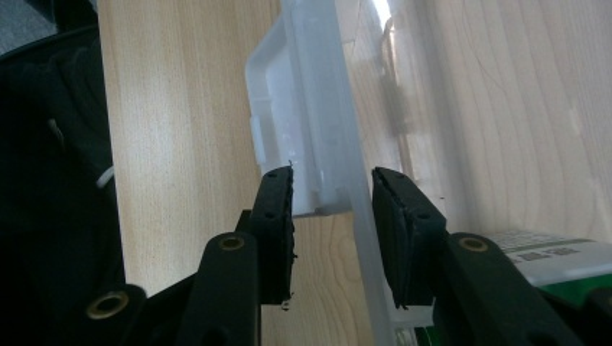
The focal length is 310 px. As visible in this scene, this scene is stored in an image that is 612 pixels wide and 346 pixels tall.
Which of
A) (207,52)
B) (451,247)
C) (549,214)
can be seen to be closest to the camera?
(451,247)

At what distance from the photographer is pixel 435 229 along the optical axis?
0.07 meters

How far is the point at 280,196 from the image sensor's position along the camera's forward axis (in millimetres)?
82

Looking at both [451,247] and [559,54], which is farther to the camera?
[559,54]

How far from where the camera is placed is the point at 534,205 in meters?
0.16

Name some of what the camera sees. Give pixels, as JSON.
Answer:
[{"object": "white handle", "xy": [289, 130]}]

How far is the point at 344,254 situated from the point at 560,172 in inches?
4.83

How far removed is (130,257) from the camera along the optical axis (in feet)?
0.59

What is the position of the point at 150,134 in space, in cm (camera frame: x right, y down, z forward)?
(-9.2, -2.3, 18.7)

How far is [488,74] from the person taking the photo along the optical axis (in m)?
0.17

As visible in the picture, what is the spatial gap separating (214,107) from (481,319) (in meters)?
0.17

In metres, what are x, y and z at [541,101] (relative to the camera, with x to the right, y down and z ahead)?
(0.128, -0.039, 0.169)

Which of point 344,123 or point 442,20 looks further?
point 442,20

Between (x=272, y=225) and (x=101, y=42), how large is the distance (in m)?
0.19

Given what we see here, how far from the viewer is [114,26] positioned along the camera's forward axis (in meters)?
0.19

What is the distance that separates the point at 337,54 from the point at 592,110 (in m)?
0.17

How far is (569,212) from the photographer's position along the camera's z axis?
0.16m

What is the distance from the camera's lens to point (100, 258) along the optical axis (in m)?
0.24
